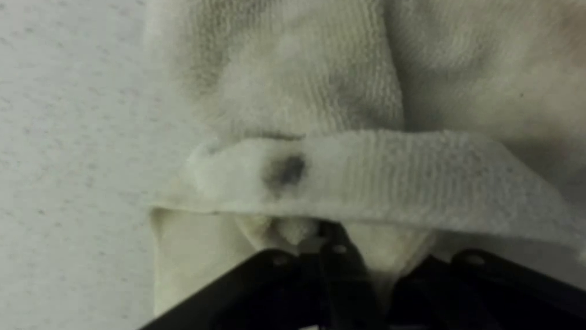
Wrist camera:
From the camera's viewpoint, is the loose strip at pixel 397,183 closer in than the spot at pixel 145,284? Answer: Yes
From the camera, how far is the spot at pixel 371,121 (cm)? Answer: Depth: 14.8 centimetres.
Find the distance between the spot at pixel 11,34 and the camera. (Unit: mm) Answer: It's roughly 161 millimetres from the lens.
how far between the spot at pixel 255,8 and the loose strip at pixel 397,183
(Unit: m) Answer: ~0.074 metres
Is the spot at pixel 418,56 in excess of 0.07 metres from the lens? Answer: Yes
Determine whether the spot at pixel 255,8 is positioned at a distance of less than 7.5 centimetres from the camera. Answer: No
